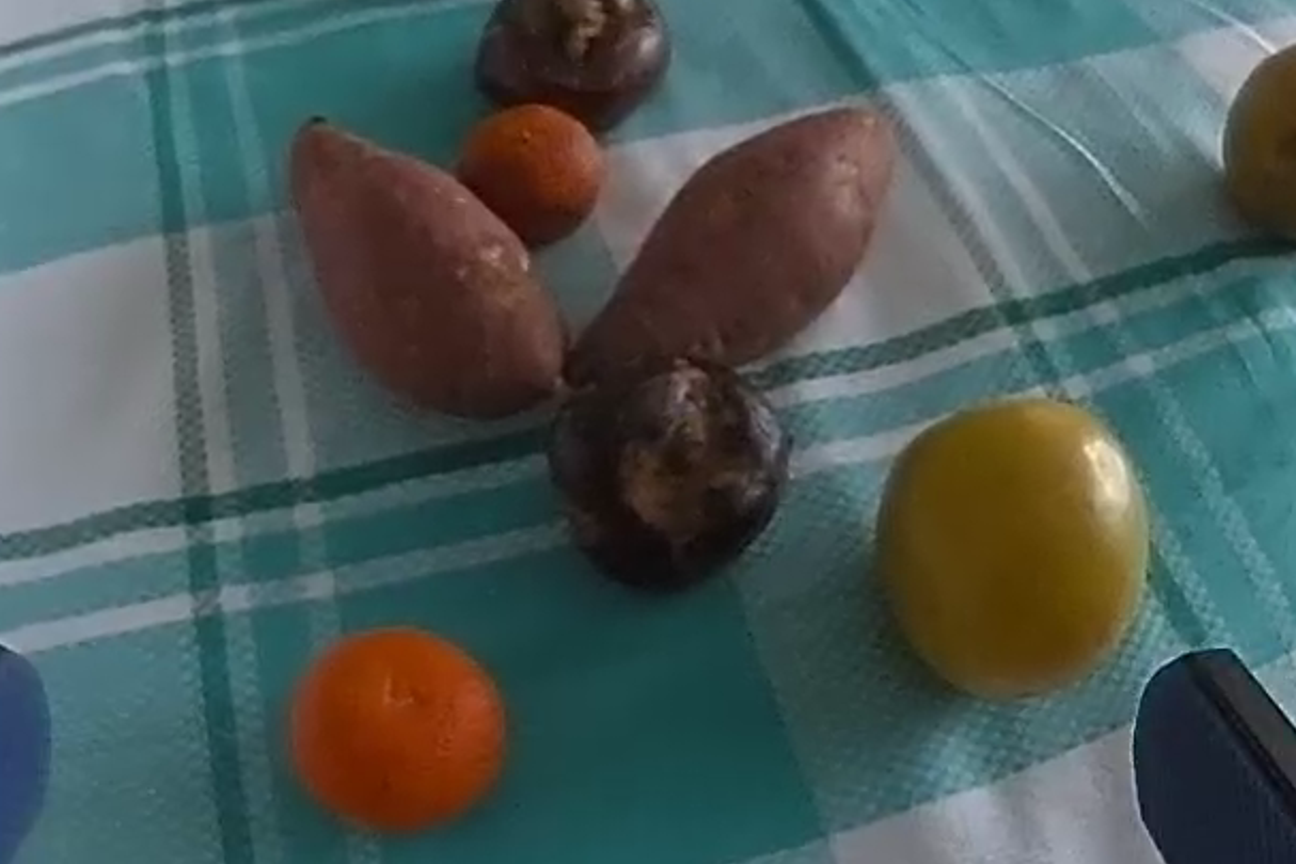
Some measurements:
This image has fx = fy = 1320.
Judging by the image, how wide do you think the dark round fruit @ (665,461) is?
From the image, the width of the dark round fruit @ (665,461) is estimated at 42 millimeters.
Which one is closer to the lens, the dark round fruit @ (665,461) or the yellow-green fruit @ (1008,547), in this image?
For the dark round fruit @ (665,461) versus the yellow-green fruit @ (1008,547), closer to the camera is the yellow-green fruit.
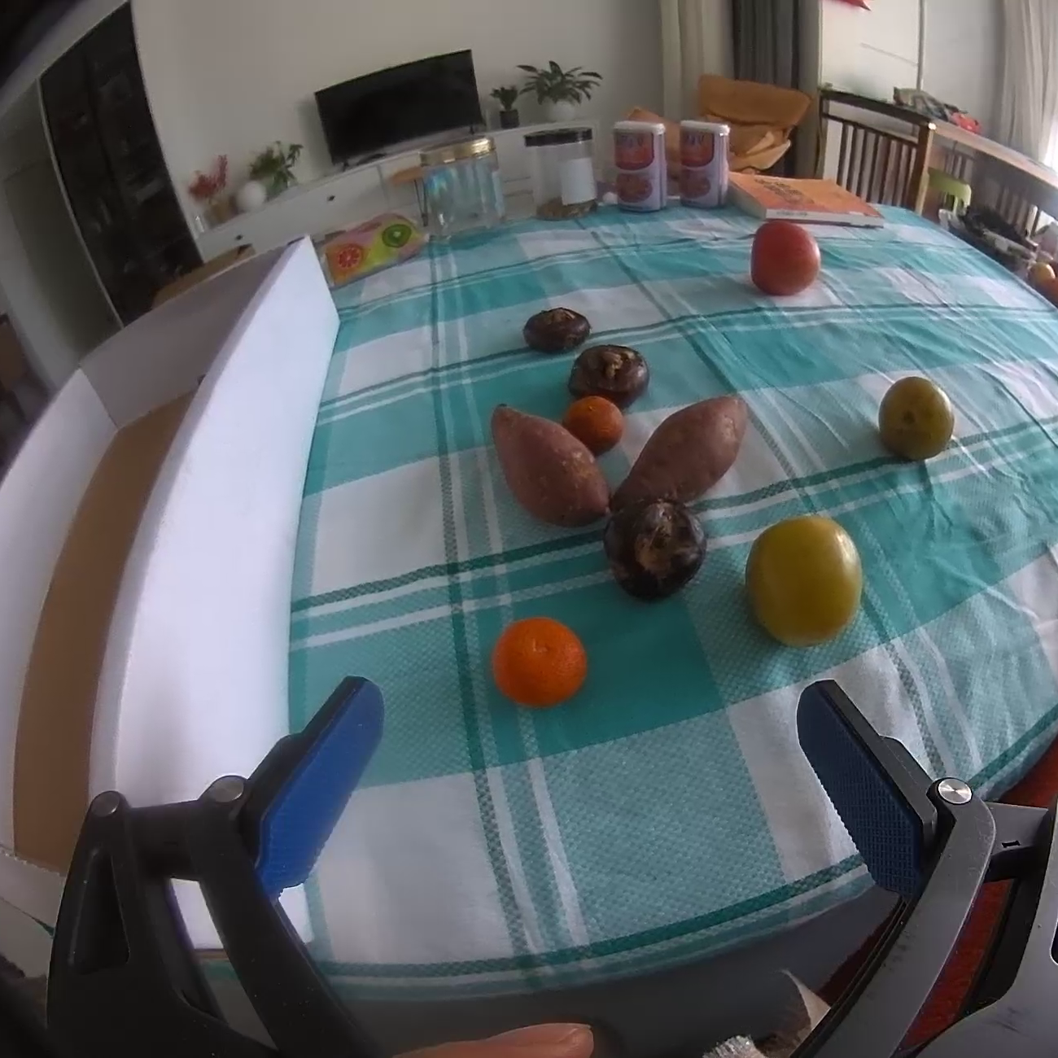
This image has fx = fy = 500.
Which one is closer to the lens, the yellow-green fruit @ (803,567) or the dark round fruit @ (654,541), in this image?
For the yellow-green fruit @ (803,567) versus the dark round fruit @ (654,541), closer to the camera is the yellow-green fruit.
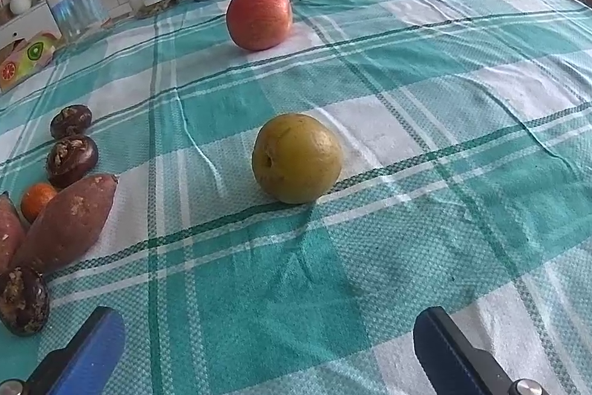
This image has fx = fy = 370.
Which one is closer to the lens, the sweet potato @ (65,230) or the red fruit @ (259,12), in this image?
For the sweet potato @ (65,230) versus the red fruit @ (259,12), closer to the camera is the sweet potato.
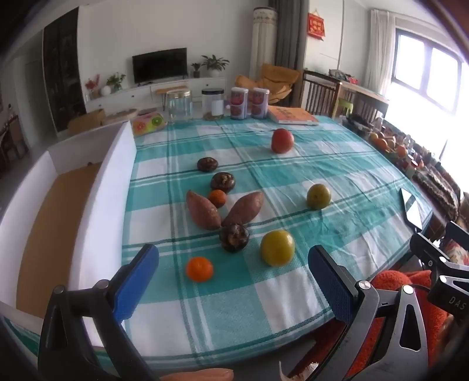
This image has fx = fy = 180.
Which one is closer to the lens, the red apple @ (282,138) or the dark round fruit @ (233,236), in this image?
For the red apple @ (282,138) versus the dark round fruit @ (233,236), closer to the camera is the dark round fruit.
